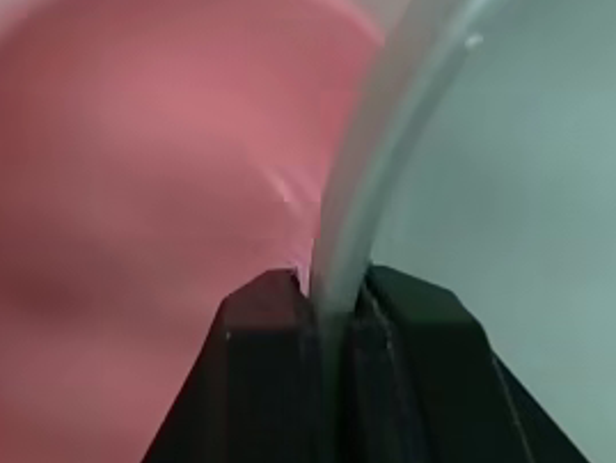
Operator: From where this photo was taken, how far away is point 58,193? (in inches)
Robot: 8 inches
Operator: camera-to-point 209,228 minus camera-to-point 413,111? (in inches)
Robot: 6 inches
Operator: Report the depth value at point 85,163. (in inches)
Robot: 8 inches
Operator: From where this photo was taken, how far away is point 431,404? (in inches)
Robot: 3 inches
Operator: Which one is closer up, point 237,202 or point 374,315?
Robot: point 374,315
Operator: Give the 3D distance separating point 58,193 and point 374,315. (in inches)
Robot: 5 inches
